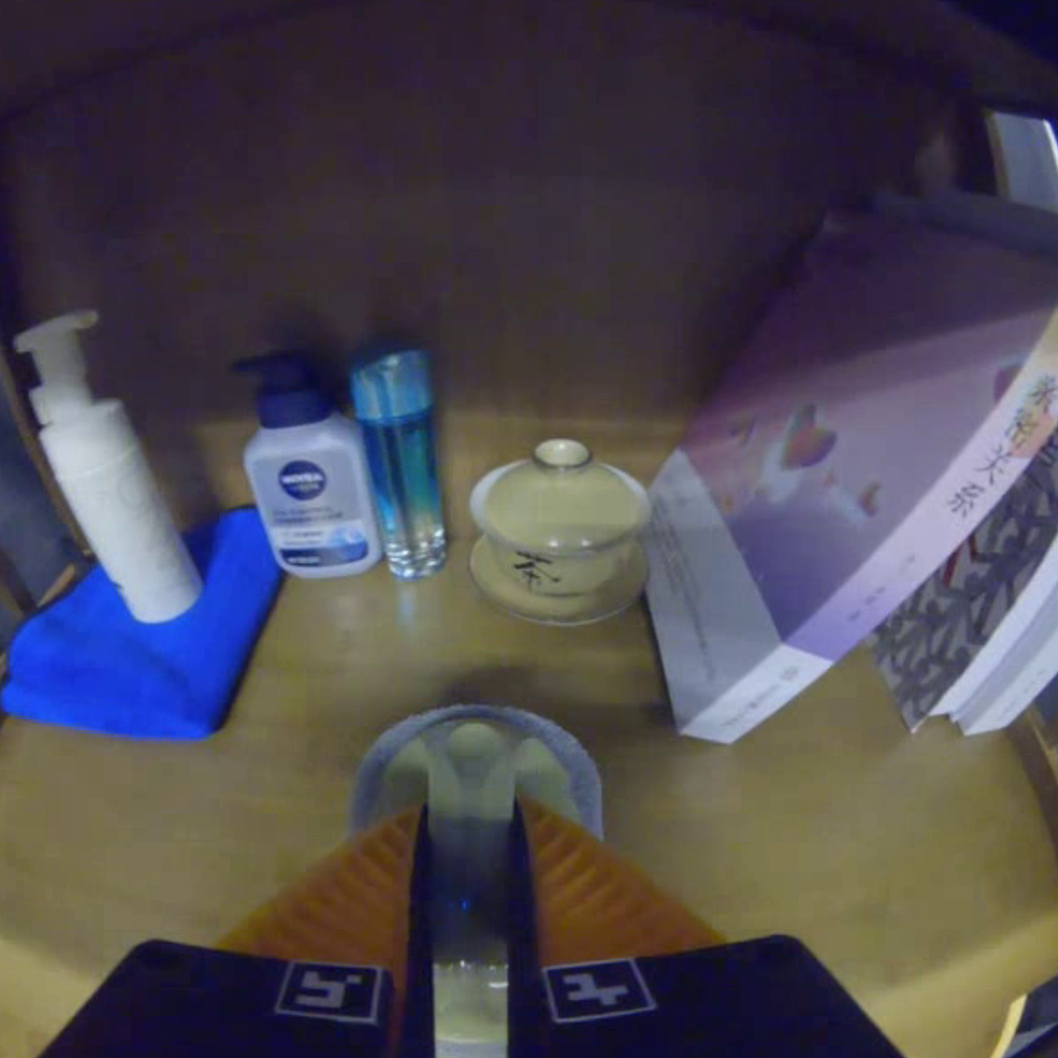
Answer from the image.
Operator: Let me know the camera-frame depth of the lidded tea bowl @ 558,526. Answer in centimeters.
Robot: 23.5 centimeters.
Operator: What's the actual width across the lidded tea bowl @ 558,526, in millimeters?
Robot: 70 millimeters.
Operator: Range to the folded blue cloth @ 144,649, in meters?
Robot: 0.239 meters.
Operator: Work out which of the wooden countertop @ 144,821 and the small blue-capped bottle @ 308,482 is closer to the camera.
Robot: The wooden countertop.
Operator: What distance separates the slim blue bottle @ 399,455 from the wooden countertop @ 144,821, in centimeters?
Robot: 21.0 centimeters.
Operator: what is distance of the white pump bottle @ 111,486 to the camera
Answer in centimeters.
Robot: 22.4 centimeters.
